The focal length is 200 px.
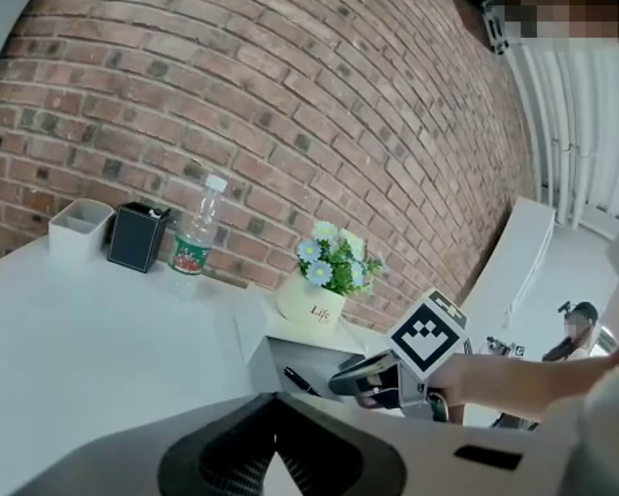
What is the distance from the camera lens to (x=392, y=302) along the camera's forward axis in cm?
88.1

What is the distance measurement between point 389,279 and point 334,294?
0.551 m

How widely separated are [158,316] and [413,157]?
0.832 metres

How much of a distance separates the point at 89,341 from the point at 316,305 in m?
0.333

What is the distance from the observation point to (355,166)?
1.914 feet

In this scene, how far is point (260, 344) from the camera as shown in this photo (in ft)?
0.847

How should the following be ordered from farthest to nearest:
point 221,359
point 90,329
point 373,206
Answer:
point 373,206 > point 221,359 > point 90,329

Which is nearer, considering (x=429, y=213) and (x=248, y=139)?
(x=248, y=139)

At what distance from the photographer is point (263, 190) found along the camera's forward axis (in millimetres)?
489

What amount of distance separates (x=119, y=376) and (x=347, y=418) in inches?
9.35

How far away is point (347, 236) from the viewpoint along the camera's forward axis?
29.5 cm

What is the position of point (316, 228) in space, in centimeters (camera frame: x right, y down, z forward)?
(1.1, -2.8, 30.2)

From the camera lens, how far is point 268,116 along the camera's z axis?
44.1 cm

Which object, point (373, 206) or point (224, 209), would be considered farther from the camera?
point (373, 206)

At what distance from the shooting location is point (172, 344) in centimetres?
22.0

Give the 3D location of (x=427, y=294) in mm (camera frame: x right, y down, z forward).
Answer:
(129, 45, 209)

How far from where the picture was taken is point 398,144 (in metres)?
0.626
